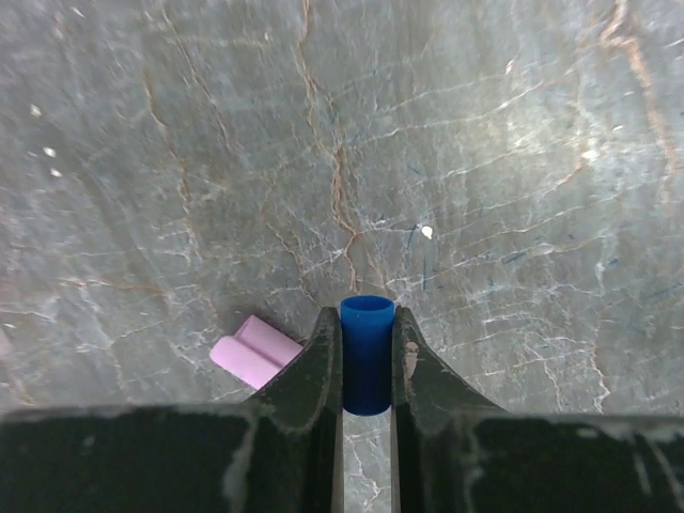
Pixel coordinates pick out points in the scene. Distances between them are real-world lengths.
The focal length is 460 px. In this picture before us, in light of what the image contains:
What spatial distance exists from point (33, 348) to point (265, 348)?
0.356 feet

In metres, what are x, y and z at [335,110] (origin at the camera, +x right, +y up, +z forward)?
(-0.002, 0.046, 0.146)

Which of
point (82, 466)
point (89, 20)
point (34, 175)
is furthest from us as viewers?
point (34, 175)

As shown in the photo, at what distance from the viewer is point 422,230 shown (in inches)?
6.36

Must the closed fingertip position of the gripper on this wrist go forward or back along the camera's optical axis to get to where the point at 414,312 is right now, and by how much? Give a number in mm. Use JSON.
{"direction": "forward", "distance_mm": 28}

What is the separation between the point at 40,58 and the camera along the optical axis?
15.0cm

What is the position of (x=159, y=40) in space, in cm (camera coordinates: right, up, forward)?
(-5.5, 6.5, 14.3)

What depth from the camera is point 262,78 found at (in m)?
0.145

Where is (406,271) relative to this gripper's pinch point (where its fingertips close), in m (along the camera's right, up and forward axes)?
(0.015, 0.013, 0.021)

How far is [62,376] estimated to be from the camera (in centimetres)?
21.4

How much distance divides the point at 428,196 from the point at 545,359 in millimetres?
86

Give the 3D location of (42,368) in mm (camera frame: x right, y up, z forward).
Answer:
(-132, -49, 213)

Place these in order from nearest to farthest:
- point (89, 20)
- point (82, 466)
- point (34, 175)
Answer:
point (82, 466), point (89, 20), point (34, 175)

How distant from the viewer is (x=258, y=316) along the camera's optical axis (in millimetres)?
187

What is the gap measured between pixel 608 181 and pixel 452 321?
0.244 feet

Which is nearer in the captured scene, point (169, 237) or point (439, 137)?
point (439, 137)

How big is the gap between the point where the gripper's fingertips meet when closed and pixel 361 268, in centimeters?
2.7

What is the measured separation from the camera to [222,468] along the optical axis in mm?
33

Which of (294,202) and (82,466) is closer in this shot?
(82,466)

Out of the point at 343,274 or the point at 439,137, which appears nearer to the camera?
the point at 439,137

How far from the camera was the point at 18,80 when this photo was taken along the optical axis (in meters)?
0.154

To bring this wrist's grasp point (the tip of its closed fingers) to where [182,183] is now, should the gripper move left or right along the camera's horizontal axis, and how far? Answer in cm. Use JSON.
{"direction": "left", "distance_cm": 6.4}

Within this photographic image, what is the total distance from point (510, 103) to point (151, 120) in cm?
11.5

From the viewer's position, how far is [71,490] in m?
0.033

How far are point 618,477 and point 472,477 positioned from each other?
0.40 inches

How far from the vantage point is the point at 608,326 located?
0.171m
